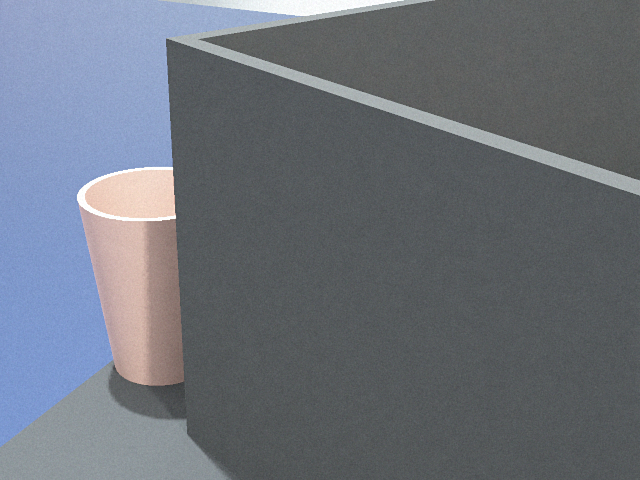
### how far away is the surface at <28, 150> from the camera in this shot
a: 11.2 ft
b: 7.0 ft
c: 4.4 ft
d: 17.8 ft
a

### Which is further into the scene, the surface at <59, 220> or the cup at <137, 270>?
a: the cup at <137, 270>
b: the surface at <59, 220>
b

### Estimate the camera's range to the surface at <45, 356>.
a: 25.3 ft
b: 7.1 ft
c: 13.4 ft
b

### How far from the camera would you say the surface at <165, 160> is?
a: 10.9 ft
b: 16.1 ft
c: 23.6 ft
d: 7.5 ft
a

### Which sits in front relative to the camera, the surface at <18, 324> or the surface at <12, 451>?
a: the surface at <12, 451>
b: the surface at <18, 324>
a

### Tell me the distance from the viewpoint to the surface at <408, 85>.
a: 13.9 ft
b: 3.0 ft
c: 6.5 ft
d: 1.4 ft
d

